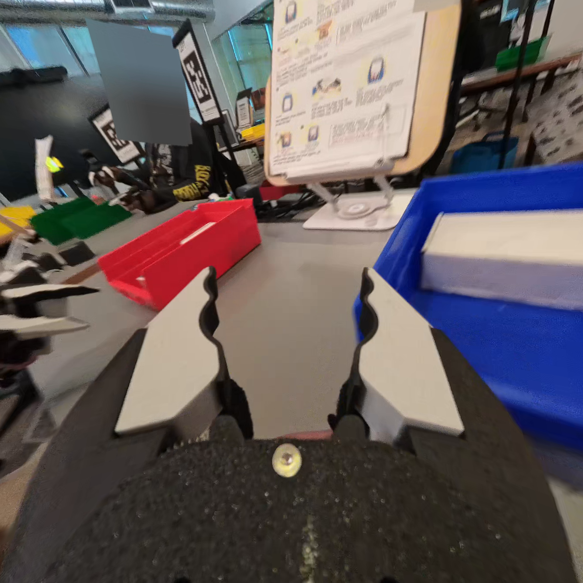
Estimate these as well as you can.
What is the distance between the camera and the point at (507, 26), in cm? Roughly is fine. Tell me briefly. Along the camera's viewing axis, the point at (507, 26) is 229 cm out.
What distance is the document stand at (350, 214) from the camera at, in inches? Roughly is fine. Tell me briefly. The camera sees the document stand at (350, 214) at a depth of 22 in.
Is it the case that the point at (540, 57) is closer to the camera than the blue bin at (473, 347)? No
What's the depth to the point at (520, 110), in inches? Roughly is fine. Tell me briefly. The point at (520, 110) sits 120 in from the camera.
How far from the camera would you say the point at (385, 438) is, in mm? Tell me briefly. The camera sees the point at (385, 438) at a depth of 67 mm.
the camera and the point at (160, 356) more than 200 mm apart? No
